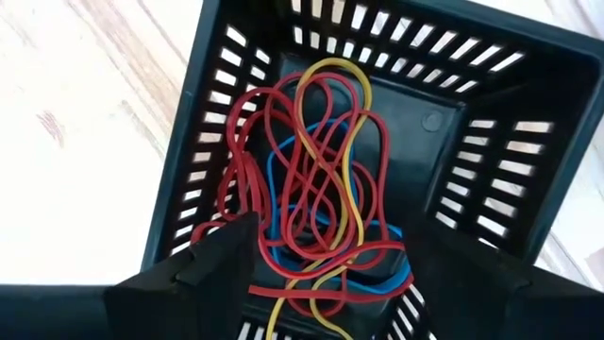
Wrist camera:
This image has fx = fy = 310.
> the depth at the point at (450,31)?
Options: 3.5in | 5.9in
3.5in
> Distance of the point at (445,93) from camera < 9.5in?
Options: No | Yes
Yes
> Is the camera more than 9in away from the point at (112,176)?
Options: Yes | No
No
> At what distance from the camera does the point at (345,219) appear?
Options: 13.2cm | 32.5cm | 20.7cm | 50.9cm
13.2cm
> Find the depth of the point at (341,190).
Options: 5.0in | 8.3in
5.0in
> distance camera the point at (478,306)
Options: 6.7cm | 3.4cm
6.7cm
